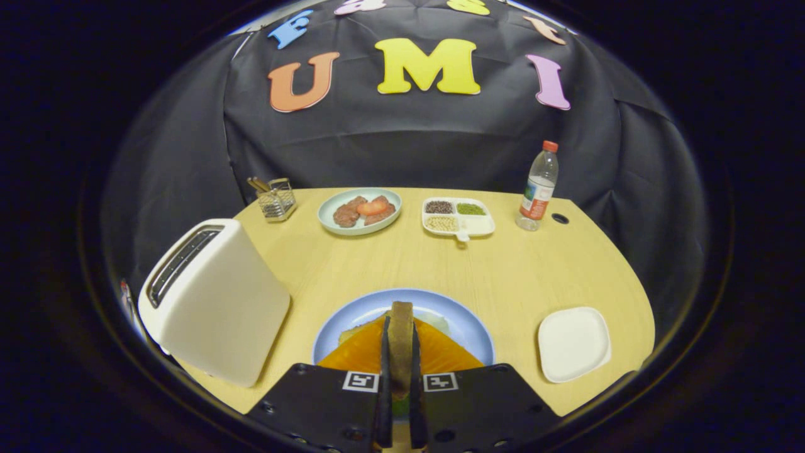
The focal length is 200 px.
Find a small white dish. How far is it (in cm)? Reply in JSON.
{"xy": [370, 192], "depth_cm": 56.4}
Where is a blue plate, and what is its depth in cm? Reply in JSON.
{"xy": [367, 307], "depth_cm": 24.6}
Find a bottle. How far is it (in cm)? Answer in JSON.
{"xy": [543, 173], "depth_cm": 33.6}
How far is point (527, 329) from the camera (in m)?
0.209
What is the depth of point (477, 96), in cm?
51.5
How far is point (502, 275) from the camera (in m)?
0.309
